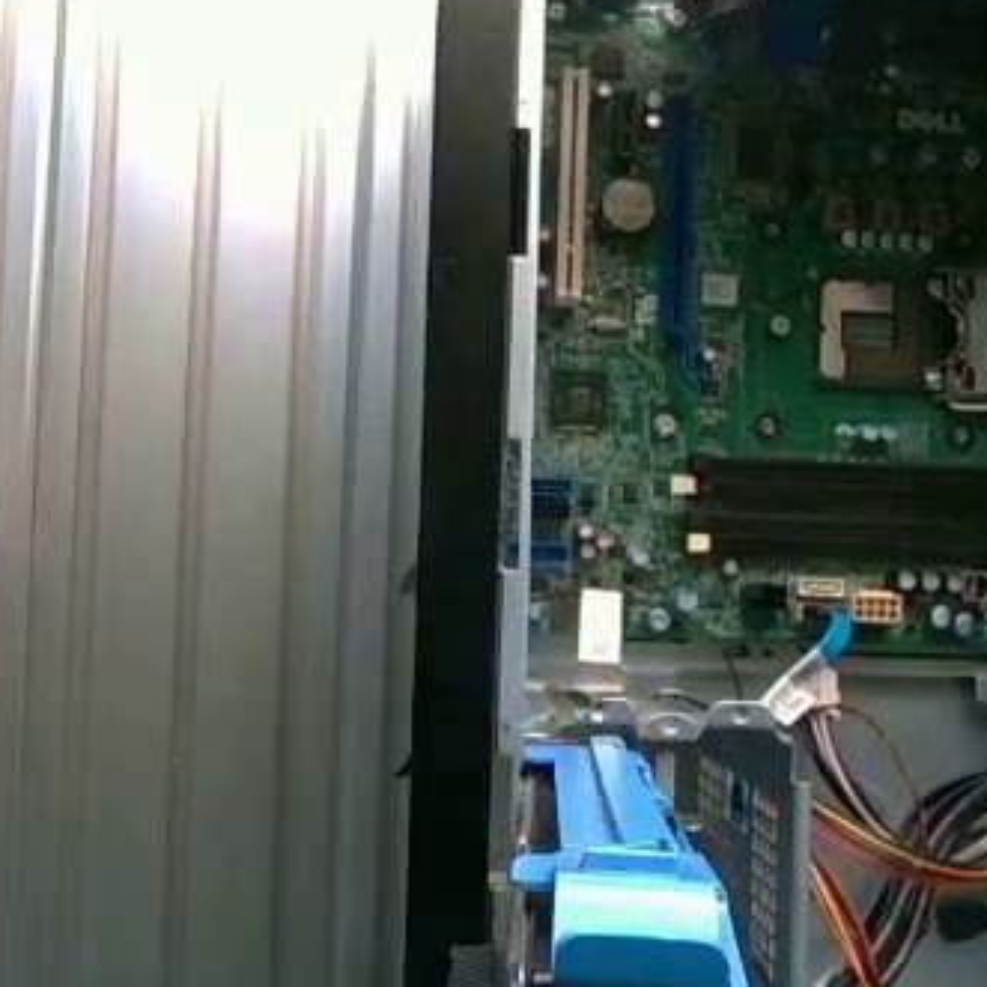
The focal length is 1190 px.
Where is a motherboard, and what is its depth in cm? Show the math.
Pixel: (833, 317)
Opposite edges: (827, 613), (847, 64)
Size in pixels = √((847 - 827)² + (613 - 64)²) = 549 px
True size ≈ 20.8 cm
Depth = focal length · true size / size in pixels = 1190 · 20.8 / 549 = 45.1 cm
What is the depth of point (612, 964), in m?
0.119
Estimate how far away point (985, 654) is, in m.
0.458
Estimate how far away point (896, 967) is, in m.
0.384
